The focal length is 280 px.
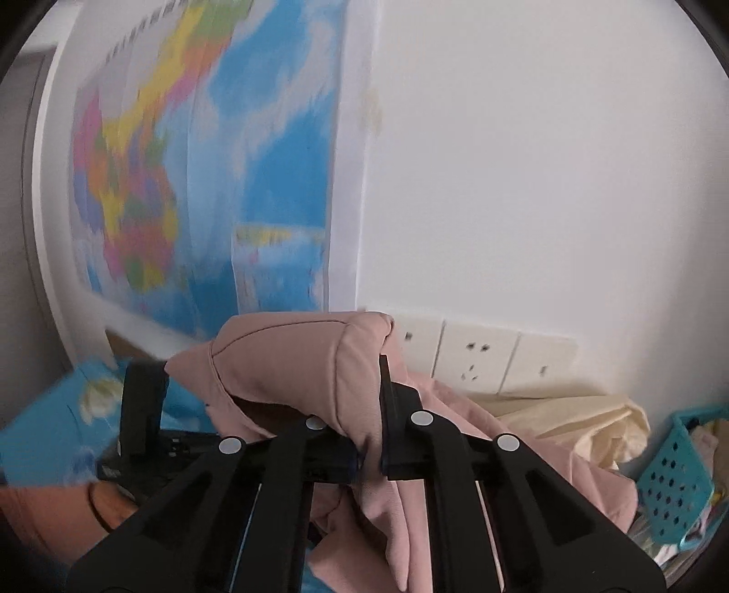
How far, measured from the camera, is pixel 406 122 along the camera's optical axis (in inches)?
8.71

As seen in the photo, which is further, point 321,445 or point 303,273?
point 303,273

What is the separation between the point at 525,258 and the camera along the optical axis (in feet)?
0.705

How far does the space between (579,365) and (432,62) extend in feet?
1.076

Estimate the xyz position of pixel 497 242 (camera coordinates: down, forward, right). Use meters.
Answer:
(-0.048, 0.219, 0.114)

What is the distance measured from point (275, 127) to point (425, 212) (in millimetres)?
184

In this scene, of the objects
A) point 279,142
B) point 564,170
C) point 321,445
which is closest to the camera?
point 321,445

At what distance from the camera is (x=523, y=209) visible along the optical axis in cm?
21.0

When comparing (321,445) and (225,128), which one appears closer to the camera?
(321,445)

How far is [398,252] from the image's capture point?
0.803ft

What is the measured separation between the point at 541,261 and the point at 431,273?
10.3 centimetres

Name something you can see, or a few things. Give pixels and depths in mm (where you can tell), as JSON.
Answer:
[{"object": "blue perforated basket", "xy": [679, 475]}, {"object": "world map", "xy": [182, 174], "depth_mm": 304}]

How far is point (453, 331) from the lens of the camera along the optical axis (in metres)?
0.246

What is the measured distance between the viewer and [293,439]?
0.237ft

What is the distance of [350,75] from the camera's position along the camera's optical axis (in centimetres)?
21.2

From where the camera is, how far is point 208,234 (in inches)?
12.44

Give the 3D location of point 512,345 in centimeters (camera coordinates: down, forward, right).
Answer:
(4.3, 23.1, 13.7)
